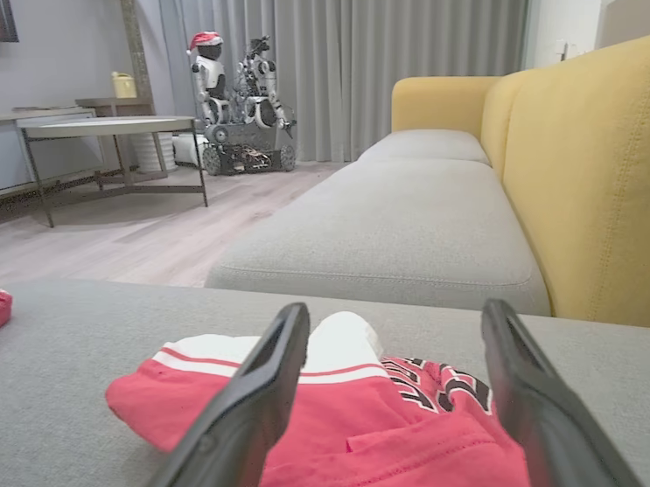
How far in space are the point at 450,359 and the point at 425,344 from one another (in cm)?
3.1

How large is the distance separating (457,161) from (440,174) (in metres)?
0.331

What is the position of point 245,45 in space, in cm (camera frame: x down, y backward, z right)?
(-166.0, -390.2, -65.3)

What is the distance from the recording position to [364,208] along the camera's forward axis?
88.0 centimetres

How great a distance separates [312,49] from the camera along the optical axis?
12.303 feet

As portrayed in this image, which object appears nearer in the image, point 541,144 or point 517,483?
point 517,483

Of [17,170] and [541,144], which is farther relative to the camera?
[17,170]

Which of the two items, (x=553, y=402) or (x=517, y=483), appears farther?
(x=517, y=483)

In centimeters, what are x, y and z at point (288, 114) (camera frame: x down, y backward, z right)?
(-102.0, -361.5, -28.0)

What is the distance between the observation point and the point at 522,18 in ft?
10.589

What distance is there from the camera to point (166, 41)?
13.210 feet

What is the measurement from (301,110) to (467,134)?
1780 mm

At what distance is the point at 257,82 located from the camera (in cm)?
352.1

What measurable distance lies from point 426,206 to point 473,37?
307.7 cm

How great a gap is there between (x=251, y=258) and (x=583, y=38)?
175.0 centimetres

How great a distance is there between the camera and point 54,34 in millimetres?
3001

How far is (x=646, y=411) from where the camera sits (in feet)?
0.874

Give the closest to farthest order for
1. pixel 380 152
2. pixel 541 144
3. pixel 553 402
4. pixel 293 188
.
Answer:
pixel 553 402 < pixel 541 144 < pixel 380 152 < pixel 293 188

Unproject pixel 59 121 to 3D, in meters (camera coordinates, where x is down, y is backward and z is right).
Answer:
(-0.656, -2.590, -1.425)

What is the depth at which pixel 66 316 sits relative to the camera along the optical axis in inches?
19.28

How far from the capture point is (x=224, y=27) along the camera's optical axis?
3914 mm

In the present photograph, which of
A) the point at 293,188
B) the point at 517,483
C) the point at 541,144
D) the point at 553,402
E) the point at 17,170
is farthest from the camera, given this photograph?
the point at 293,188

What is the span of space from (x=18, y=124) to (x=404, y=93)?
2.121 metres
